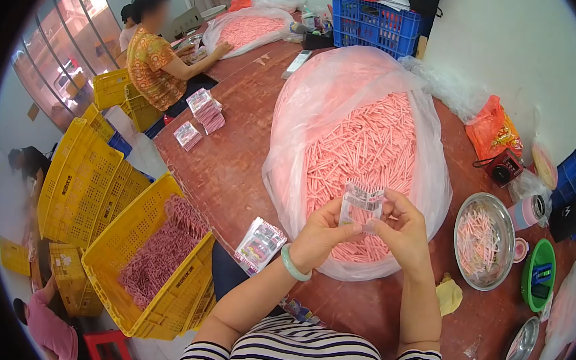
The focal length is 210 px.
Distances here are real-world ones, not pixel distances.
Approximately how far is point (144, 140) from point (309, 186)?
2.20m

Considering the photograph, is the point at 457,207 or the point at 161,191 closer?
the point at 457,207

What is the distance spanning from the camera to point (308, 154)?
1.463 ft

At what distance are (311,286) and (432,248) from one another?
0.30 m

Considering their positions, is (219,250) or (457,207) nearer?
(457,207)

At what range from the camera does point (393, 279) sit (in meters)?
0.37

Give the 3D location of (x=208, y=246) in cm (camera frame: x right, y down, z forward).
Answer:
(-27.0, 22.1, 63.3)

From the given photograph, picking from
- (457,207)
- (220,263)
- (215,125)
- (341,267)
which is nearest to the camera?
(341,267)

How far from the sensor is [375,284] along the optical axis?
1.238 ft

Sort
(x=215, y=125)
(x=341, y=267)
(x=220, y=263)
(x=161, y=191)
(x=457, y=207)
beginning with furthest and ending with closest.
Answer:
(x=161, y=191) > (x=215, y=125) > (x=220, y=263) > (x=457, y=207) > (x=341, y=267)

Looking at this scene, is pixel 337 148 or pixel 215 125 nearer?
pixel 337 148

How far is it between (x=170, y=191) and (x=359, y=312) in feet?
2.88

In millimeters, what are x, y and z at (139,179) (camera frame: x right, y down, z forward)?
(-859, -4, 960)

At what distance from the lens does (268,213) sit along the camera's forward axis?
0.48 meters

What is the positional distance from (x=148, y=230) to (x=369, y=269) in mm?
897

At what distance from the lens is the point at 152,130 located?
1.35 metres

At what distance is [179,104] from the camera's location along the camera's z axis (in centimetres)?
98.1

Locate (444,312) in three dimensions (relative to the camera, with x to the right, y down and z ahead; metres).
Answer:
(0.339, 0.299, 0.286)

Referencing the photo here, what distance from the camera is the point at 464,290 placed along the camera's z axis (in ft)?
1.02

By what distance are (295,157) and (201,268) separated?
515 millimetres

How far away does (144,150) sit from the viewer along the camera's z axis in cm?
175.4

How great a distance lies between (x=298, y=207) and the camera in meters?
0.40

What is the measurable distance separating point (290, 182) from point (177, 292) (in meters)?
0.52
